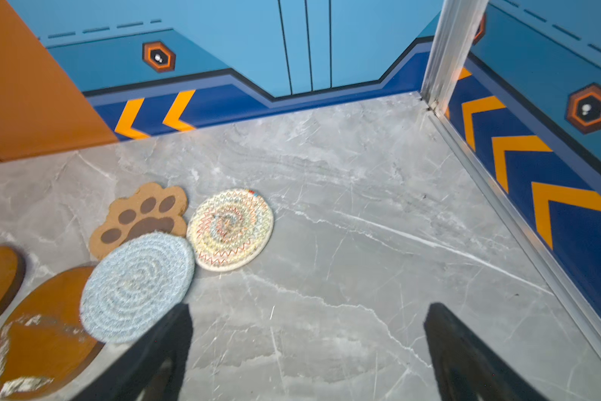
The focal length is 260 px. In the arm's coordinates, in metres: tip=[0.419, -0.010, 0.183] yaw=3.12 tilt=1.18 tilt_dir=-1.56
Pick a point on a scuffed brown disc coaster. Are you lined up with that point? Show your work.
Scuffed brown disc coaster: at (41, 337)
Where the gripper would land if it went straight down: (324, 369)
Error right in the picture: about -0.276 m
Error up in the picture: about 0.027 m
Picture right, in the arm's axes = (cos(yaw), sin(yaw)) = (cos(3.12), sin(3.12)) = (-1.000, 0.022)
Picture up, in the arm's axes = (-sin(yaw), cos(yaw)) = (-0.022, -1.000)
Move = error right * picture right + error up * picture up = -0.276 * (-1.000, 0.022) + 0.027 * (-0.022, -1.000) = (0.275, -0.033) m
Target = tip + move = (0.419, -0.010) + (0.275, -0.033) = (0.694, -0.043) m
Distance to move = sqrt(0.275^2 + (-0.033)^2) = 0.277 m
Lined up (within 0.02 m)? 0.277 >= 0.02, so no
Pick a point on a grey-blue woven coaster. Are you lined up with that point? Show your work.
Grey-blue woven coaster: at (136, 286)
Where the gripper would land if it went straight down: (324, 369)
Error right in the picture: about -0.195 m
Error up in the picture: about 0.069 m
Picture right, in the arm's axes = (cos(yaw), sin(yaw)) = (cos(3.12), sin(3.12)) = (-1.000, 0.022)
Picture up, in the arm's axes = (-sin(yaw), cos(yaw)) = (-0.022, -1.000)
Move = error right * picture right + error up * picture up = -0.195 * (-1.000, 0.022) + 0.069 * (-0.022, -1.000) = (0.193, -0.073) m
Target = tip + move = (0.419, -0.010) + (0.193, -0.073) = (0.612, -0.083) m
Distance to move = sqrt(0.193^2 + (-0.073)^2) = 0.206 m
Lined up (within 0.02 m)? 0.206 >= 0.02, so no
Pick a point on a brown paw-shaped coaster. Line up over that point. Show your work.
Brown paw-shaped coaster: at (142, 211)
Where the gripper would land if it went straight down: (324, 369)
Error right in the picture: about -0.234 m
Error up in the picture: about 0.162 m
Picture right, in the arm's axes = (cos(yaw), sin(yaw)) = (cos(3.12), sin(3.12)) = (-1.000, 0.022)
Picture up, in the arm's axes = (-sin(yaw), cos(yaw)) = (-0.022, -1.000)
Move = error right * picture right + error up * picture up = -0.234 * (-1.000, 0.022) + 0.162 * (-0.022, -1.000) = (0.230, -0.167) m
Target = tip + move = (0.419, -0.010) + (0.230, -0.167) = (0.649, -0.177) m
Distance to move = sqrt(0.230^2 + (-0.167)^2) = 0.284 m
Already lined up (within 0.02 m)? 0.284 >= 0.02, so no
